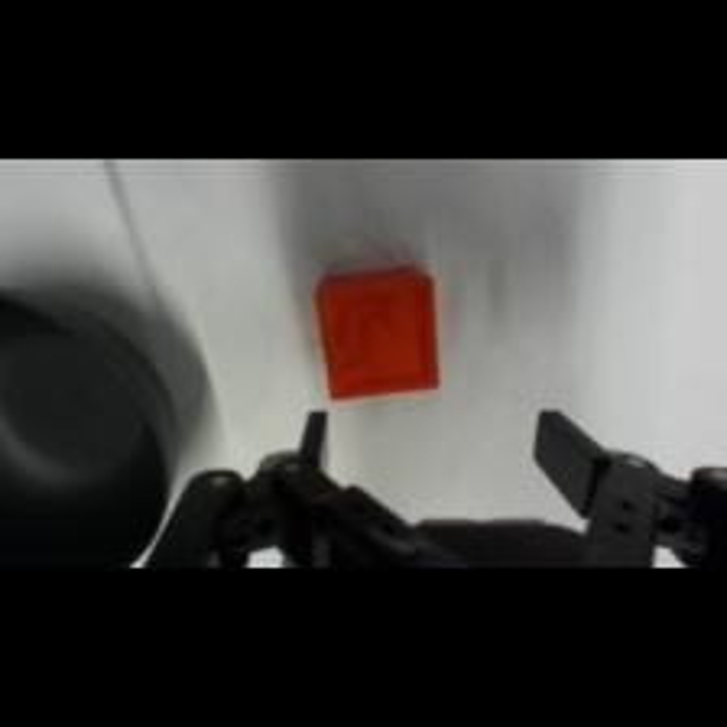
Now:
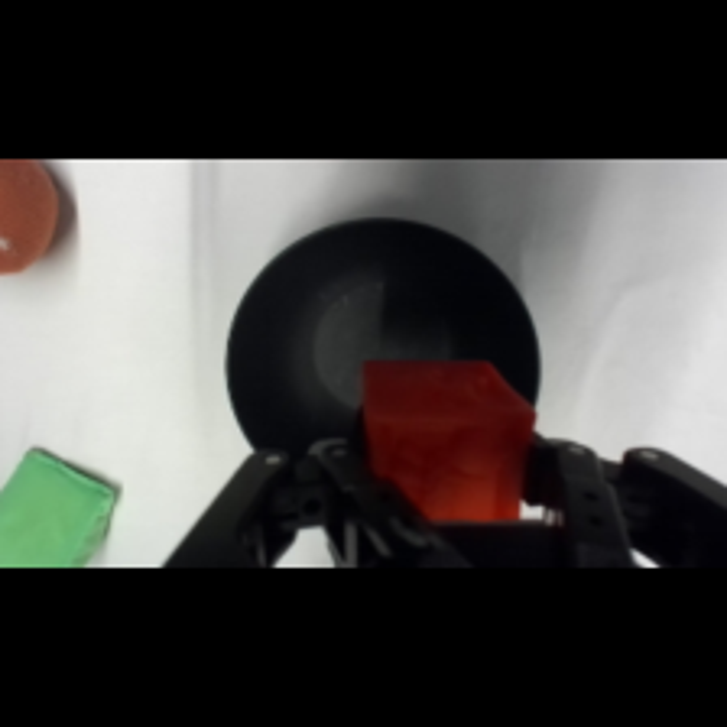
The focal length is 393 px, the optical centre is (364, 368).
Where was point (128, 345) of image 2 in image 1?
out of view
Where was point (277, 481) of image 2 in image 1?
on the gripper
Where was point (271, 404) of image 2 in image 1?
out of view
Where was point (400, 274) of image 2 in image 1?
[38, 324]
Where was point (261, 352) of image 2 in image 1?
out of view
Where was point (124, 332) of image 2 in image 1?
out of view
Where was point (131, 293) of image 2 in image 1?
out of view
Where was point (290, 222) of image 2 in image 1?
out of view
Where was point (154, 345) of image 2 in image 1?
out of view
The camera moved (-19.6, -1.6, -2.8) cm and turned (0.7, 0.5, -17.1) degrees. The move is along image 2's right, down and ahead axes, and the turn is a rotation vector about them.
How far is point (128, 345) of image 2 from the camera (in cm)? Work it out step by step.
In image 1: out of view, so can't triangulate
Depth ≈ 28.6 cm
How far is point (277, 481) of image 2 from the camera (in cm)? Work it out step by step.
In image 1: it moves with the camera, so can't triangulate
Depth ≈ 10.5 cm
